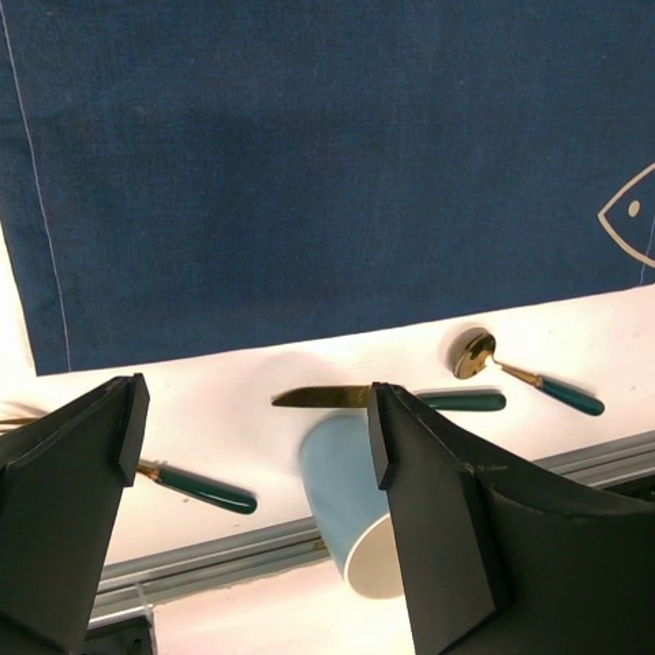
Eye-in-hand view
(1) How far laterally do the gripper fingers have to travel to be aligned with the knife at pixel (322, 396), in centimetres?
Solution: 3.7 cm right or so.
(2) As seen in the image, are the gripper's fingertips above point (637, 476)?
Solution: Yes.
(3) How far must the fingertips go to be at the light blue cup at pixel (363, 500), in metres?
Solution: About 0.192 m.
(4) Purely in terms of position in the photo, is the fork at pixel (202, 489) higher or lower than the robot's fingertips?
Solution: The fork at pixel (202, 489) is lower in the photo.
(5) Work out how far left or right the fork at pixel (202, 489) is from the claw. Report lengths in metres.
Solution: That's 0.045 m left.
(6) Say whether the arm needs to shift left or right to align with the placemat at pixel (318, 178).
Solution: Right, as far as I can tell.
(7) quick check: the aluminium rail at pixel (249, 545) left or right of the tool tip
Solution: I'm going with left.
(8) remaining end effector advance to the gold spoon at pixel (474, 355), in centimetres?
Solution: It's 15.4 cm.
